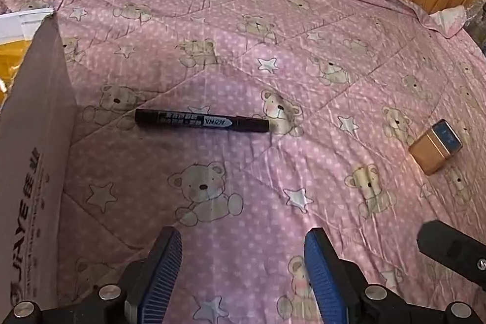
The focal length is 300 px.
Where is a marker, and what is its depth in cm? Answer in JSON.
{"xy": [145, 116], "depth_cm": 28.0}
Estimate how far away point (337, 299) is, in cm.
7.5
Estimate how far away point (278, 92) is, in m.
0.348
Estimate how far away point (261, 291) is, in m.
0.225
